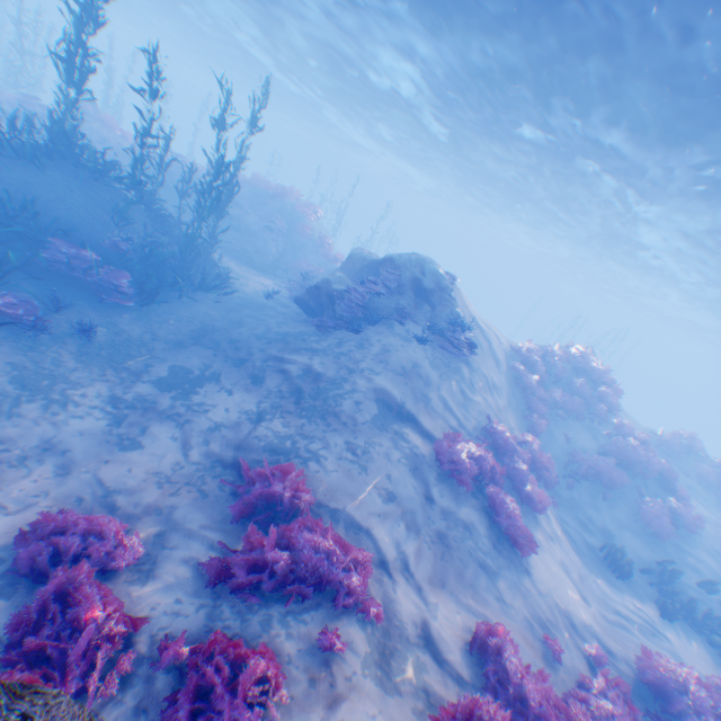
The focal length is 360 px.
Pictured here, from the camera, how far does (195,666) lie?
157 inches

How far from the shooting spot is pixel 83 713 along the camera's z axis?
1934 millimetres

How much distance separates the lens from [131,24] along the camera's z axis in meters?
46.4

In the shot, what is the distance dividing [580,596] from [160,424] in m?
11.3

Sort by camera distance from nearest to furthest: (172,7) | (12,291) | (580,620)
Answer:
(580,620)
(12,291)
(172,7)

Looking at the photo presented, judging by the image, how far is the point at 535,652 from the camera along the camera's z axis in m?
6.64

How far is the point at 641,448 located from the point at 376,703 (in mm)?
15384

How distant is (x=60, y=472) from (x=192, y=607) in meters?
3.84

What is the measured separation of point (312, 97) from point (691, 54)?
33.1 meters

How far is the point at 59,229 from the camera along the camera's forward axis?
10.4 m

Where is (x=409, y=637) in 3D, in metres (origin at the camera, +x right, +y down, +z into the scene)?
(0.74, 4.16, 5.42)

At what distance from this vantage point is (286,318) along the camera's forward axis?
538 inches

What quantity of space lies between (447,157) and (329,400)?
1146 inches

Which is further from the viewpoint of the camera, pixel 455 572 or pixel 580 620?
pixel 580 620

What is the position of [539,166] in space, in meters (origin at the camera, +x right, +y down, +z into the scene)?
(11.14, -12.13, 22.50)

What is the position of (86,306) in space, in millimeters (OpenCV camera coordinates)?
(-7467, -1457, 9812)

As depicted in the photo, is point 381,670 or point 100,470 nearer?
point 381,670

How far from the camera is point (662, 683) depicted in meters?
6.84

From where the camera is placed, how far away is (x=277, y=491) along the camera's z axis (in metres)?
6.82

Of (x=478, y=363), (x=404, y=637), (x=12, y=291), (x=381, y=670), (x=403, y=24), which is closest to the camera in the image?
(x=381, y=670)

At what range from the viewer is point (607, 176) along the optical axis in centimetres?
1911

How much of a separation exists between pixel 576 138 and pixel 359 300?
14.1 m

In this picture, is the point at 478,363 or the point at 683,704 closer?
the point at 683,704
